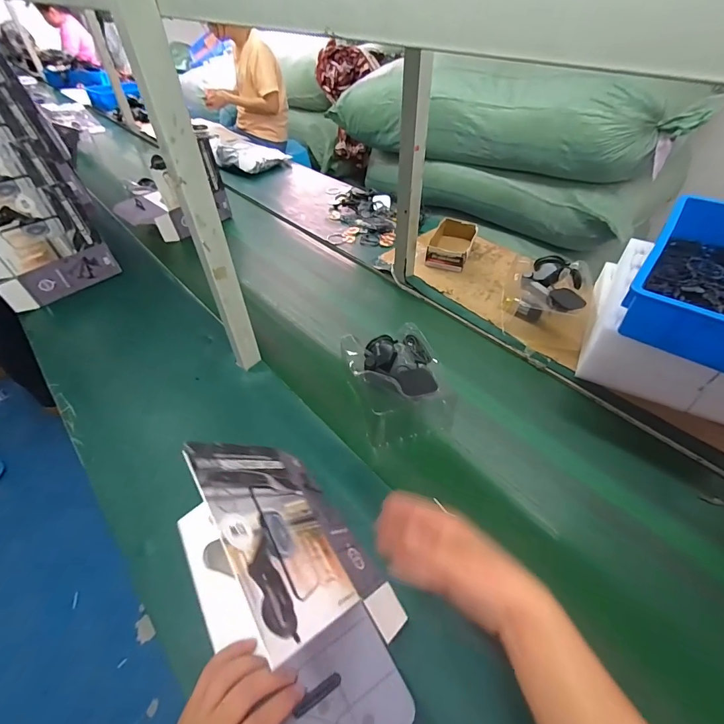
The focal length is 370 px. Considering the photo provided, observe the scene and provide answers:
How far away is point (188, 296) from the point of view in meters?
0.913

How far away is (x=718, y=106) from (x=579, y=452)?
46.08 inches

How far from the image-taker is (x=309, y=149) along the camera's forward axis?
2358 mm

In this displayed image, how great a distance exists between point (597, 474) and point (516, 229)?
1.375 metres

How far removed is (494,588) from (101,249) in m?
1.118

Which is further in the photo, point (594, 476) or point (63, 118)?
point (63, 118)

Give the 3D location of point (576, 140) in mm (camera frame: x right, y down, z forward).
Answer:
(778, -804, 1359)

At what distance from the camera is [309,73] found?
7.131 feet

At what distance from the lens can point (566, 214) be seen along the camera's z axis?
152.8 cm

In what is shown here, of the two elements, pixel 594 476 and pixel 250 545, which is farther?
pixel 594 476

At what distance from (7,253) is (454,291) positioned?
1016 mm

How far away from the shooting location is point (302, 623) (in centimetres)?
30.7

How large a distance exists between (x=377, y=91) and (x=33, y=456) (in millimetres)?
2269

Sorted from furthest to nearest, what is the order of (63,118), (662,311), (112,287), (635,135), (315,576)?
1. (63,118)
2. (635,135)
3. (112,287)
4. (662,311)
5. (315,576)

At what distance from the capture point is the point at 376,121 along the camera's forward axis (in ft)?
6.443

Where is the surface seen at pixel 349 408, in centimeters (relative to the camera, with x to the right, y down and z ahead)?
(-2.4, 8.8, 70.8)

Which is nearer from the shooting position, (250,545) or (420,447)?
(250,545)

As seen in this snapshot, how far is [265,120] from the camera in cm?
203.9

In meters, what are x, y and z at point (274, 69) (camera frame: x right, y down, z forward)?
(-0.448, -1.504, 1.925)

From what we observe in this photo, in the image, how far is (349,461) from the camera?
0.599 m

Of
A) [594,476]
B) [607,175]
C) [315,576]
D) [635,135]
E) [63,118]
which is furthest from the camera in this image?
[63,118]

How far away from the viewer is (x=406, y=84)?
0.667 m

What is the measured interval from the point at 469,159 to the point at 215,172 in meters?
1.146
